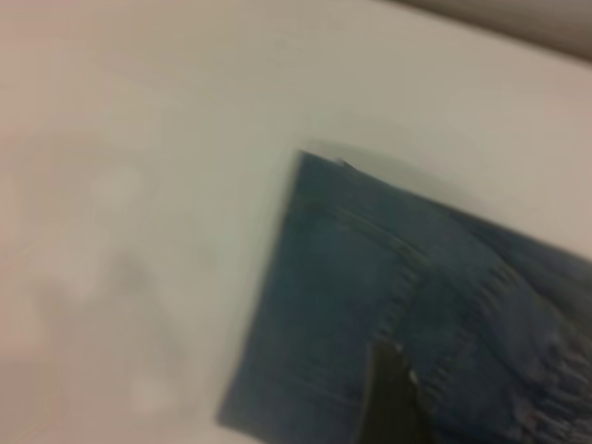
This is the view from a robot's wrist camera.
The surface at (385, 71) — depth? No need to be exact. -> The camera is separated from the surface at (385, 71) by 446 millimeters.
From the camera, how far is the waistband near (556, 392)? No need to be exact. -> The estimated depth of the waistband near (556, 392) from the camera is 393 millimeters.
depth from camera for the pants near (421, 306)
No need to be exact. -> The pants near (421, 306) lies at roughly 413 millimeters from the camera.
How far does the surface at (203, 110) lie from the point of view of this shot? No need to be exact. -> The surface at (203, 110) has a depth from the camera of 458 millimeters.
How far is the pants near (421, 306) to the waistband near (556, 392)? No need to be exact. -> Measured point to point, the pants near (421, 306) and the waistband near (556, 392) are 102 millimeters apart.
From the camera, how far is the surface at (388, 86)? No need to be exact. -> The camera sees the surface at (388, 86) at a depth of 444 millimeters.
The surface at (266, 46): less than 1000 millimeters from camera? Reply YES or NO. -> YES
